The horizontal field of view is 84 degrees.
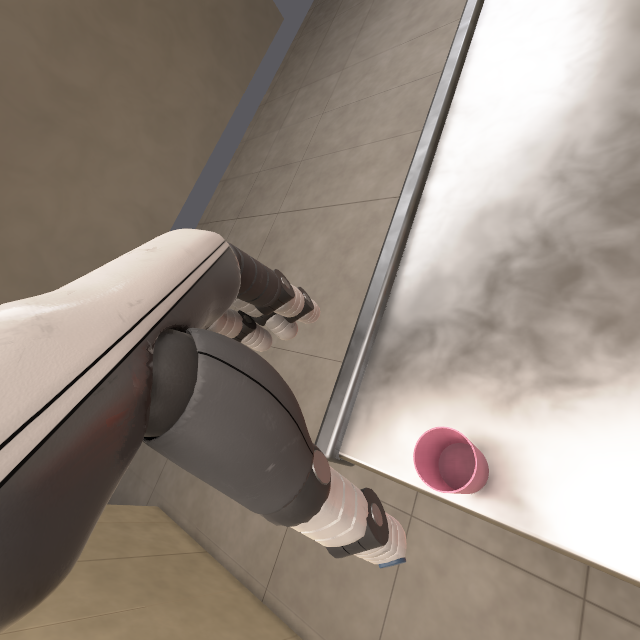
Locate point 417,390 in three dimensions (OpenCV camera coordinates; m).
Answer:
(0.144, 0.104, 0.519)

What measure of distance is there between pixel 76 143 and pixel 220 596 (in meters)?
3.430

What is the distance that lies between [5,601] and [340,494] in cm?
10.4

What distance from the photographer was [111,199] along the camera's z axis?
3194 millimetres

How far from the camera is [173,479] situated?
2.037 meters

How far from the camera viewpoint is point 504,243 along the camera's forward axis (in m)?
0.542

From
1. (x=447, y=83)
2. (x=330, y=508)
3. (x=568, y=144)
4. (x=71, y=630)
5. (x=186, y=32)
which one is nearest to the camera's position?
(x=330, y=508)

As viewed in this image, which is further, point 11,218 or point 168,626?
point 11,218

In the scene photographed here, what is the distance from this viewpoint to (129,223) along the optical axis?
10.926ft

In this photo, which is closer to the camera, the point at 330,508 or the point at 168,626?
the point at 330,508

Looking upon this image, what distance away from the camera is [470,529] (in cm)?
115.8

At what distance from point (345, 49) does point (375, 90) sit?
37.02 inches

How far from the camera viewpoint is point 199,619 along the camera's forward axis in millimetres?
1198

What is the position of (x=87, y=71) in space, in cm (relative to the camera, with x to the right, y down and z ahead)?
(-195.4, -208.9, 296.2)

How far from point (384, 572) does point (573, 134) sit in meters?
1.379

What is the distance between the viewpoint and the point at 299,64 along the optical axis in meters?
3.597

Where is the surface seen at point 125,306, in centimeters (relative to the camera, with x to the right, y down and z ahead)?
(-5.1, -0.4, 9.3)

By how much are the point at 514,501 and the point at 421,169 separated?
1.877 feet

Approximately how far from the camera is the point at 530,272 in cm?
50.1

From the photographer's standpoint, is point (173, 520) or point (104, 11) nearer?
point (173, 520)

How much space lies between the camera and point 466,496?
0.429 meters

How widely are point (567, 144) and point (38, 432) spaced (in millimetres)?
722

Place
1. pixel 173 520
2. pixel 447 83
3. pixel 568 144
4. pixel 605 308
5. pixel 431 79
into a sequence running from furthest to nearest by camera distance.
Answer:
pixel 431 79 → pixel 173 520 → pixel 447 83 → pixel 568 144 → pixel 605 308
